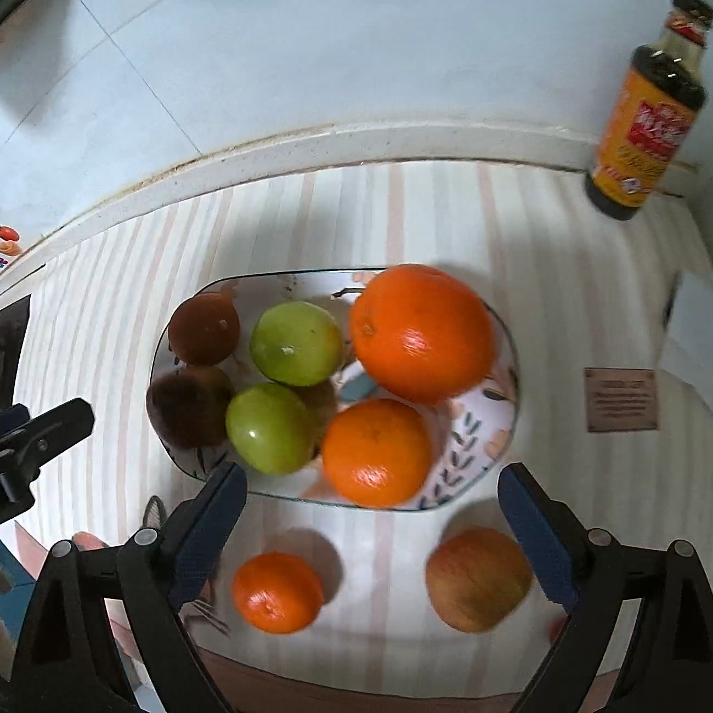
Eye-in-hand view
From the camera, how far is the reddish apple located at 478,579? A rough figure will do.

Roughly 15 cm

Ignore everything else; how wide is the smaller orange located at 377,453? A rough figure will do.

Roughly 6 cm

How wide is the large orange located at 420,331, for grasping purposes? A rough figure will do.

Roughly 8 cm

